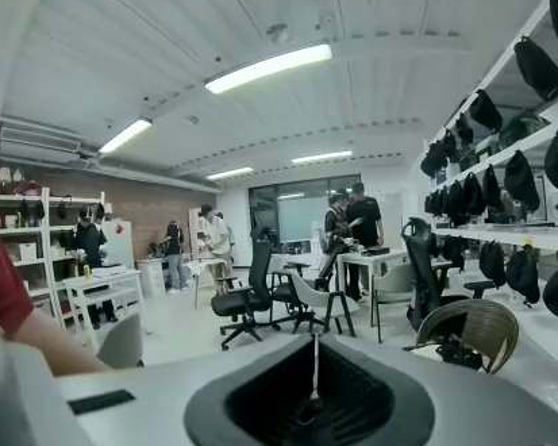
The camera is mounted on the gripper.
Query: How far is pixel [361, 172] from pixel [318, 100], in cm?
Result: around 218 centimeters
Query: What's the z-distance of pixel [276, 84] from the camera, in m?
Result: around 2.31 meters
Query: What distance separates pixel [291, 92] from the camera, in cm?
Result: around 246 centimeters
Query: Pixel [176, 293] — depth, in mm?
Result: around 3981 millimeters
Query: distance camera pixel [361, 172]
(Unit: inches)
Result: around 168 inches
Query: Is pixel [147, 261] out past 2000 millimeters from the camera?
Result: yes
